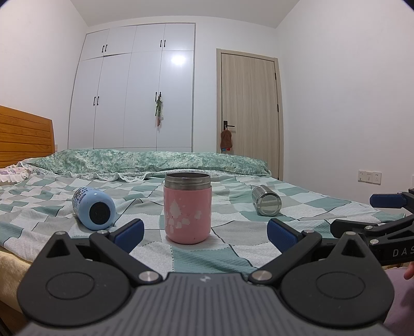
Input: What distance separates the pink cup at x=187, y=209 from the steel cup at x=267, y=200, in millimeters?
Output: 234
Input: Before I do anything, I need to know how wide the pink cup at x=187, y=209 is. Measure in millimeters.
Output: 77
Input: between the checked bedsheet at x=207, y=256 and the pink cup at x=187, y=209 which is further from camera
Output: pink cup
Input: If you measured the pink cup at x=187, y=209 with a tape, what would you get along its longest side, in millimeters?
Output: 125
